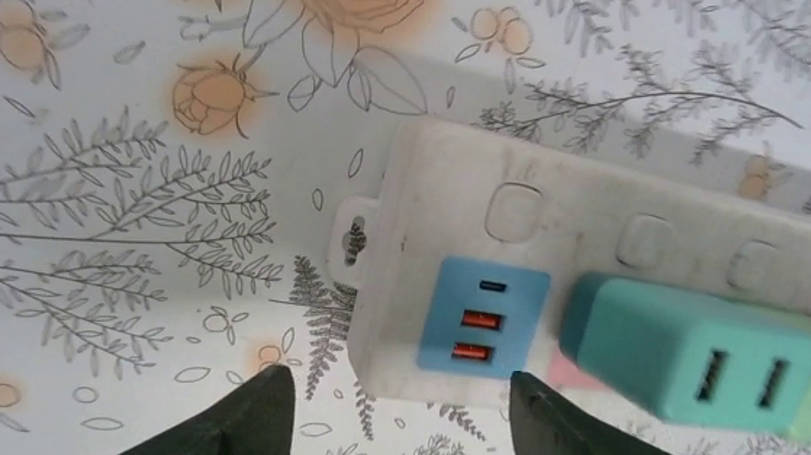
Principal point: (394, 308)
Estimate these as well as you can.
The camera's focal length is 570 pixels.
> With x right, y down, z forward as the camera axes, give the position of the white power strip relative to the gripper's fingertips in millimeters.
(18, -49, -3)
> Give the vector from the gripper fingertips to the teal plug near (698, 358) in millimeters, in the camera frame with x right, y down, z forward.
(65, -8, -27)
